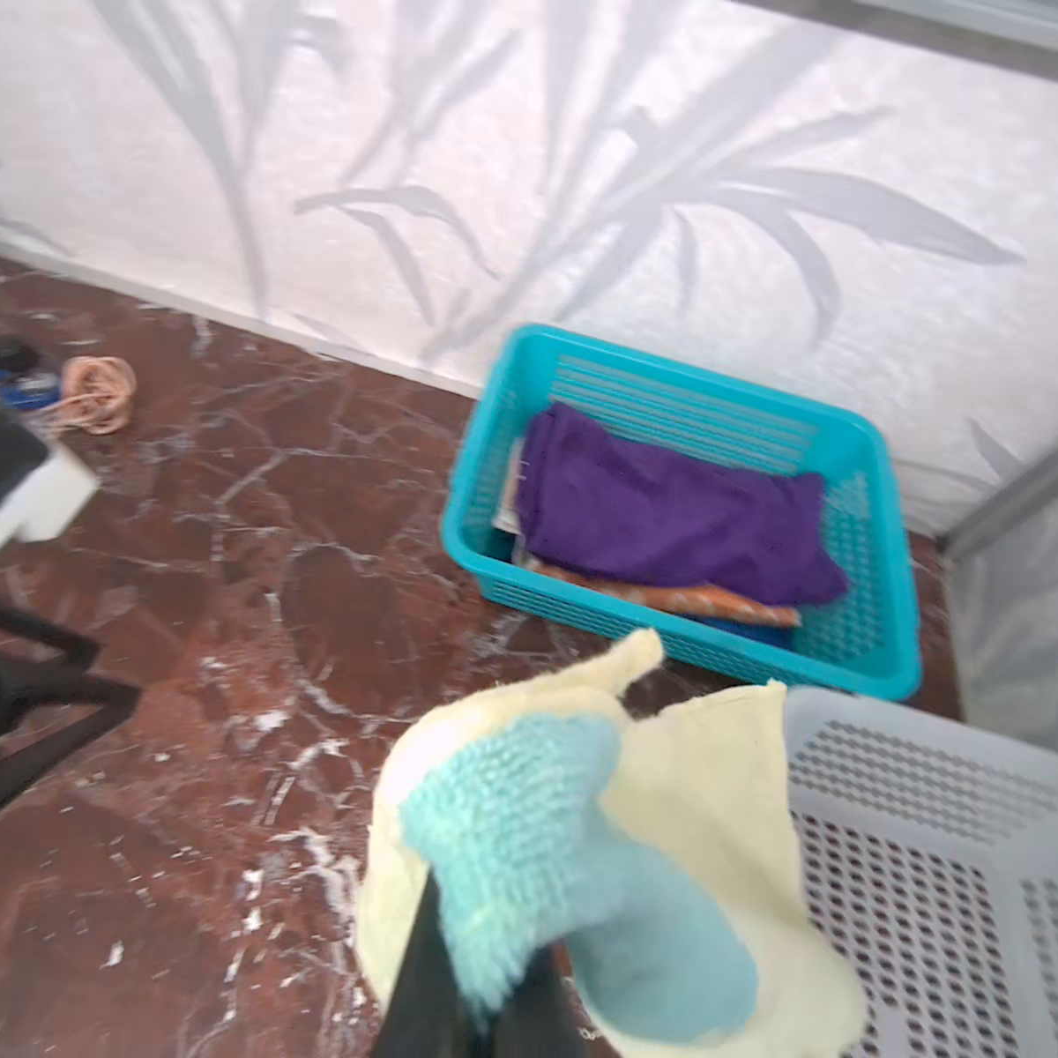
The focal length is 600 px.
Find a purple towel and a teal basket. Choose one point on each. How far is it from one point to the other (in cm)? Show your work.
Purple towel: at (635, 512), depth ~ 53.8 cm
Teal basket: at (723, 420), depth ~ 57.5 cm
Offset across the image ~ 12.7 cm
Depth offset = 57.5 - 53.8 = 3.7 cm
Straight-line distance = sqrt(offset across the image**2 + depth offset**2) = sqrt(12.7**2 + 3.7**2) = 13.2 cm
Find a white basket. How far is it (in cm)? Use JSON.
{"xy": [1011, 901], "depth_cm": 43.3}
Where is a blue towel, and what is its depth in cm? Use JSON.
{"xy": [540, 872], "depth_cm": 7.4}
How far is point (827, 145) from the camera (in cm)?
43.1
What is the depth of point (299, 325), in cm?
70.3
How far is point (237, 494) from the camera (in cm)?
56.3
